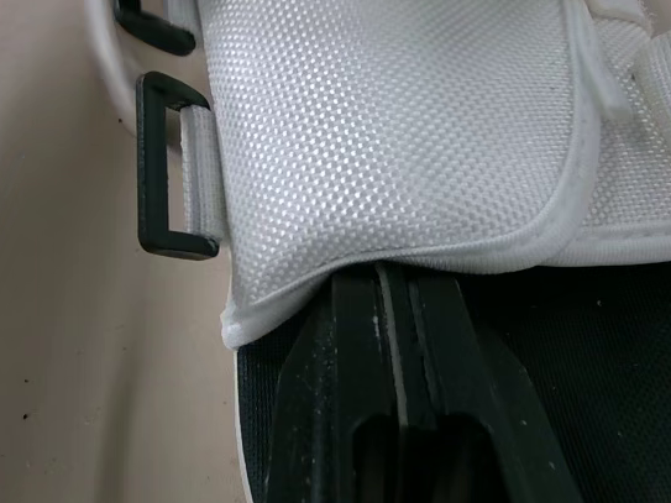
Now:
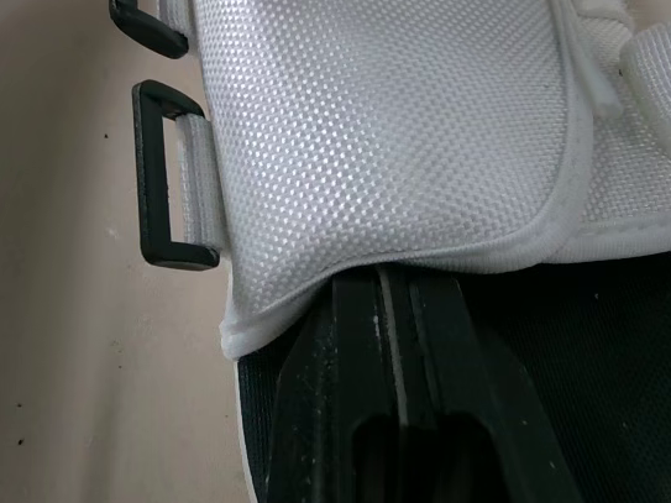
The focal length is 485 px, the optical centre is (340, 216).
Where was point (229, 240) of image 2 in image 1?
[228, 231]
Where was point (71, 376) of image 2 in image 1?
[78, 356]
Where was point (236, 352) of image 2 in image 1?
[235, 342]
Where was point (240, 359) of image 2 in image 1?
[239, 348]
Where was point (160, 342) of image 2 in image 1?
[164, 328]
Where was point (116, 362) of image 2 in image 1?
[122, 345]
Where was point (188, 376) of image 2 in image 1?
[190, 361]
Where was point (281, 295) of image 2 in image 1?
[277, 288]
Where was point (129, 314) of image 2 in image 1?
[136, 298]
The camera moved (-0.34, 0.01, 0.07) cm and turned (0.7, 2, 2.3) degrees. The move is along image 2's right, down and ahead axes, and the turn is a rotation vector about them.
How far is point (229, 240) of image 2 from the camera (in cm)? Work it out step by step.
In image 1: (228, 231)
Lens distortion: small
Corrected for the turn = (228, 231) rotated by (-0.7, -2, -2.3) degrees = (211, 242)
Disparity in x = 211 − 229 = -18 px
Pixels from centre = 211 − 340 = -129 px
Depth = (focal length × move right − pixels from centre × move ahead) / disparity = (485 × (-0.34) − (-129) × 0.07) / (-18) = (-164.9 − (-9.03)) / (-18) = -155.87 / (-18) = 8.7 cm
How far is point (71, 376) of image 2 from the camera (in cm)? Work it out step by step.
In image 1: (78, 356)
Lens distortion: small
Corrected for the turn = (78, 356) rotated by (-0.7, -2, -2.3) degrees = (61, 376)
Disparity in x = 61 − 71 = -10 px
Pixels from centre = 61 − 340 = -279 px
Depth = (focal length × move right − pixels from centre × move ahead) / disparity = (485 × (-0.34) − (-279) × 0.07) / (-10) = (-164.9 − (-19.53)) / (-10) = -145.37 / (-10) = 14.5 cm
